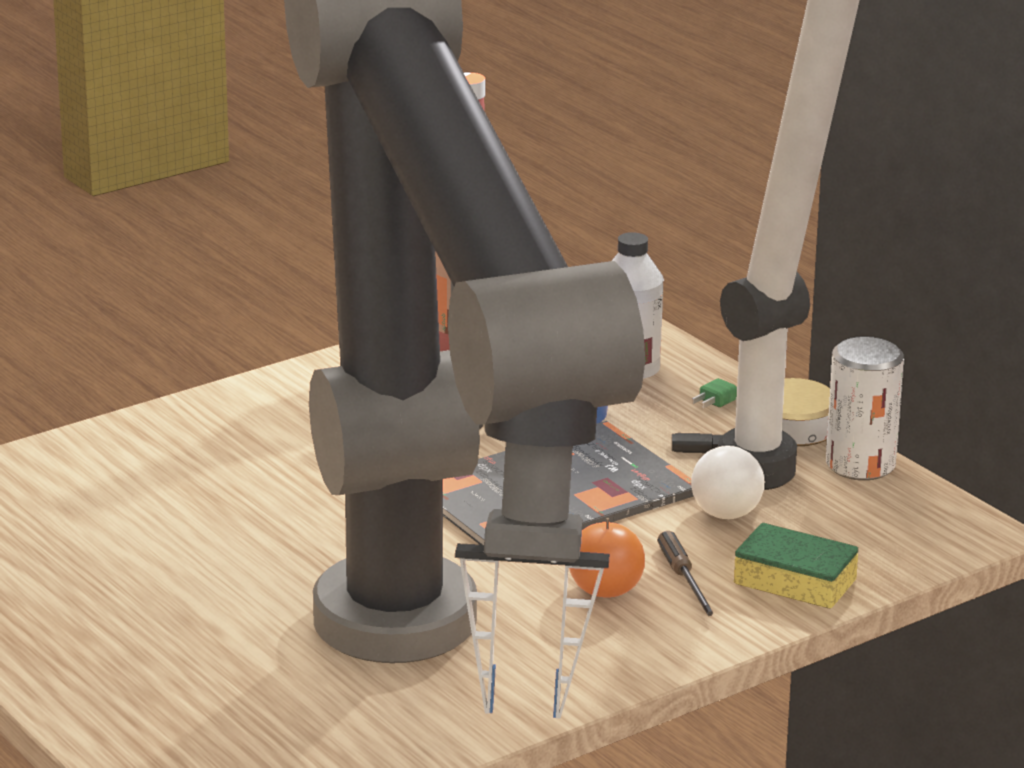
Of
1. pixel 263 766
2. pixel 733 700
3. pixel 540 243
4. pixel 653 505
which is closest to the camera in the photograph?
pixel 540 243

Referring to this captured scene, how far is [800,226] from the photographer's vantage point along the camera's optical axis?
2.74 m

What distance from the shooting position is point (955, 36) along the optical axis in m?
3.23

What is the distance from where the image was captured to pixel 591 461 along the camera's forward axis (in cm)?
289.2

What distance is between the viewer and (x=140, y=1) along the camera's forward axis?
574.7 cm

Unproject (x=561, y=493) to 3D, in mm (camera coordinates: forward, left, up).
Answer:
(2268, -37, -81)

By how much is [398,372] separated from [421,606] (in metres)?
0.22

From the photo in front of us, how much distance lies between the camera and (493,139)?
2336 mm

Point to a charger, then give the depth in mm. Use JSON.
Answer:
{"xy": [716, 393], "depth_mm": 3008}

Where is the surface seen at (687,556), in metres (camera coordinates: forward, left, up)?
(2.721, -0.156, -0.153)

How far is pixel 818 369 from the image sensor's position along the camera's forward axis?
357.3cm

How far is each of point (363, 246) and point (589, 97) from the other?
3.91m

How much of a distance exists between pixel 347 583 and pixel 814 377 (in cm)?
109.8

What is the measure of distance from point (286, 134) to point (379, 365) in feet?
12.12

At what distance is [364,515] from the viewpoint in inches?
100.76

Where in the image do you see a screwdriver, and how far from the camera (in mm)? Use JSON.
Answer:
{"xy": [681, 564], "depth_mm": 2711}

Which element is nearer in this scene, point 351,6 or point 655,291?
point 351,6

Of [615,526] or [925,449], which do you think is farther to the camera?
[925,449]

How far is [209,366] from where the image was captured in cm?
520.6
